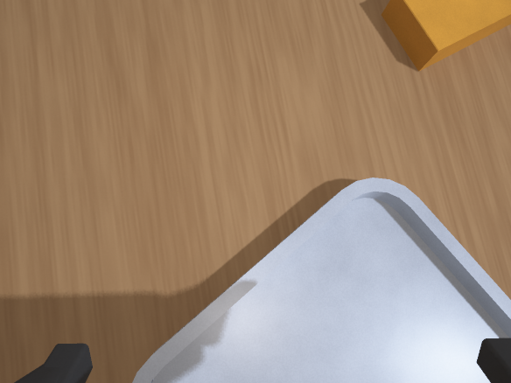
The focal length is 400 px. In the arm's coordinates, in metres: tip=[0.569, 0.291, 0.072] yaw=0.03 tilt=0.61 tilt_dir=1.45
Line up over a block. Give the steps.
Block: pixel (449, 24)
Going straight down, the gripper lands at: (251, 326)
Offset right in the picture: about 0.115 m
Offset up in the picture: about 0.171 m
Picture right, in the arm's axes = (cos(yaw), sin(yaw)) = (cos(0.03), sin(0.03)) = (1.000, 0.030)
Picture up, in the arm's axes = (-sin(yaw), cos(yaw)) = (-0.030, 1.000)
Move = offset right * picture right + offset up * picture up = 0.115 * (1.000, 0.030) + 0.171 * (-0.030, 1.000) = (0.110, 0.174) m
New position = tip + move = (0.569, 0.291) + (0.110, 0.174) = (0.679, 0.465) m
Length of the move = sqrt(0.110^2 + 0.174^2) = 0.206 m
Already lined up (within 0.02 m)? 0.206 >= 0.02, so no
